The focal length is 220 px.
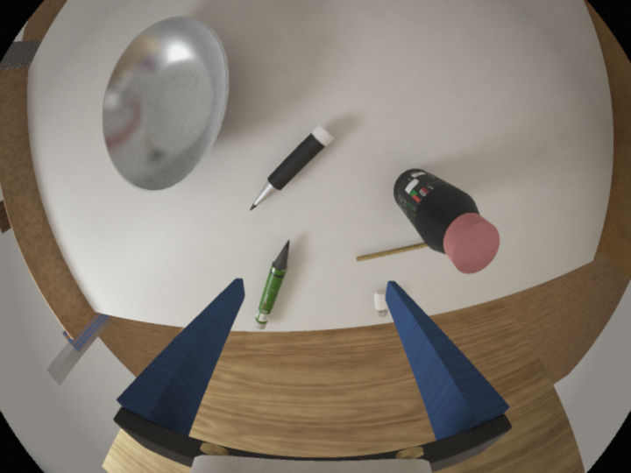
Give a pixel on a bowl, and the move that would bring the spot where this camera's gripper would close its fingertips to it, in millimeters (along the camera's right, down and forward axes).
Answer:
[166,103], offset (-160, -172, 50)

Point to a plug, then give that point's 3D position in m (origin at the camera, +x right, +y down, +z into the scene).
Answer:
(380, 303), at (0.074, 0.076, 0.240)

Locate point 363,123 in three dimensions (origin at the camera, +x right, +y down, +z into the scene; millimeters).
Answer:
(41, -98, 174)

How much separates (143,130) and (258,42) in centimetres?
15.8

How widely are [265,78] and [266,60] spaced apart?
0.019 m

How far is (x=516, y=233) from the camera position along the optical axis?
196mm

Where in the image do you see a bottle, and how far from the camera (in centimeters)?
(447,220), 10.6 centimeters

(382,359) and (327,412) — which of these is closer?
(327,412)

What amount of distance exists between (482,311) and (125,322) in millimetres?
3006

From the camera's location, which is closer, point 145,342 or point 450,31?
point 450,31

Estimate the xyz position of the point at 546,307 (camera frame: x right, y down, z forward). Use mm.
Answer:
(1921, 594, 1076)

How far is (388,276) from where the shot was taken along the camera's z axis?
23.9 cm

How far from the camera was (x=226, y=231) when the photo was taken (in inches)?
9.30

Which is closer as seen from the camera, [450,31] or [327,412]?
[450,31]

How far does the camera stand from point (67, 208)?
0.855 ft

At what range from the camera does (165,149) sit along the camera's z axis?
19.2 cm

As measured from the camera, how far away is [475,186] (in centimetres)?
18.3

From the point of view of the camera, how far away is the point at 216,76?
153 millimetres

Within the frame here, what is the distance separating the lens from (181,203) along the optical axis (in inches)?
8.93

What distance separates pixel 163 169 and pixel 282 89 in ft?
0.467

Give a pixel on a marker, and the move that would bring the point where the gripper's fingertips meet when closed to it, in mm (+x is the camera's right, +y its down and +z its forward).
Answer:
[294,163], offset (-18, -91, 58)
